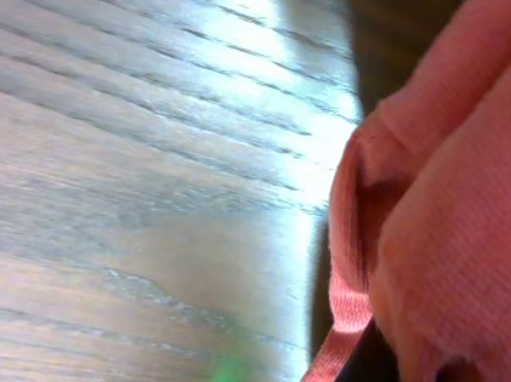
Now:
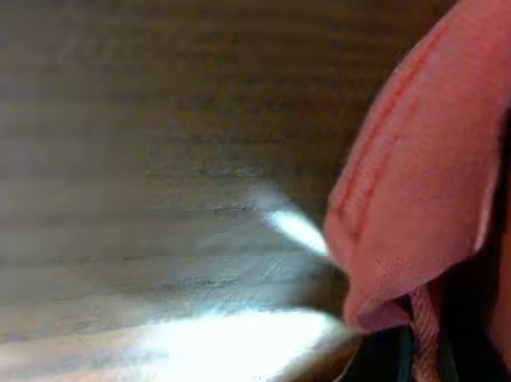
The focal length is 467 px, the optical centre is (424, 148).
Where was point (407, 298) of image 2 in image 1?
on the gripper
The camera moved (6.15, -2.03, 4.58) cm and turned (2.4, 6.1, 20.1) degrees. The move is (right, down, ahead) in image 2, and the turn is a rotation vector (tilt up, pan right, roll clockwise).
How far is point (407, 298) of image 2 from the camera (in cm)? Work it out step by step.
Match in image 1: it moves with the camera, so can't triangulate
Estimated depth ≈ 8.8 cm
